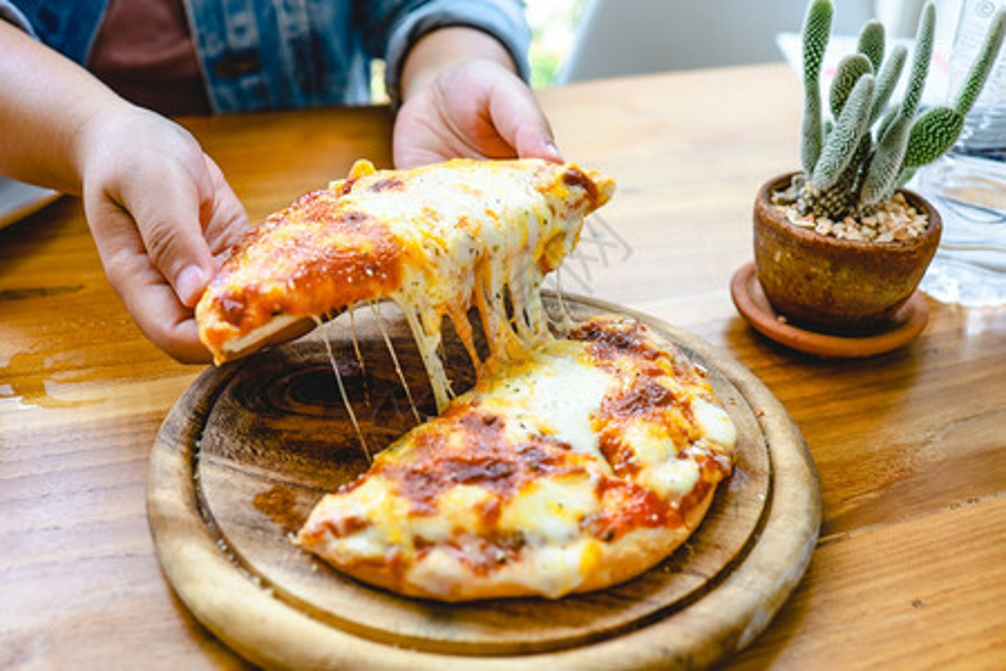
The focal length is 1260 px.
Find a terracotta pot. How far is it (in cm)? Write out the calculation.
Location: (837, 269)
Opposite edges: (756, 258), (919, 280)
Size in the image = sqrt((919 - 756)^2 + (280 - 258)^2) = 164 px
Actual size ≈ 8.5 cm
Depth = focal length * actual size / size in the image = 1260 * 8.5 / 164 = 65.3 cm
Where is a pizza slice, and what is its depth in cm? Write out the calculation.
Location: (539, 475)
Opposite edges: (320, 555), (718, 403)
Size in the image = sqrt((718 - 320)^2 + (555 - 403)^2) = 426 px
Actual size ≈ 18.3 cm
Depth = focal length * actual size / size in the image = 1260 * 18.3 / 426 = 54.1 cm
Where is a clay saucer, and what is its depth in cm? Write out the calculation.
Location: (823, 341)
Opposite edges: (734, 303), (913, 338)
Size in the image = sqrt((913 - 734)^2 + (338 - 303)^2) = 182 px
Actual size ≈ 9.9 cm
Depth = focal length * actual size / size in the image = 1260 * 9.9 / 182 = 68.5 cm
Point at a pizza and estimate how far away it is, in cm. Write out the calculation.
Location: (533, 405)
Opposite edges: (305, 195), (653, 562)
Size in the image = sqrt((653 - 305)^2 + (562 - 195)^2) = 506 px
Actual size ≈ 22.7 cm
Depth = focal length * actual size / size in the image = 1260 * 22.7 / 506 = 56.5 cm
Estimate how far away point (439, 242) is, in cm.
58.8
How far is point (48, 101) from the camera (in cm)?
70.2
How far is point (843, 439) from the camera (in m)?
0.626
